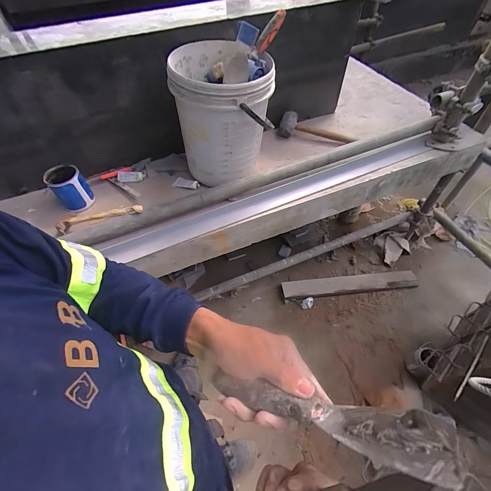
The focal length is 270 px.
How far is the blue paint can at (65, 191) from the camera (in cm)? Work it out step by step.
Opposite edges: (54, 166), (86, 209)
Actual size: about 18.2 cm
Apparent size = sqrt((86 - 54)^2 + (209 - 166)^2) = 54 px
Depth = focal length * actual size / apparent size = 270 * 18.2 / 54 = 91.0 cm
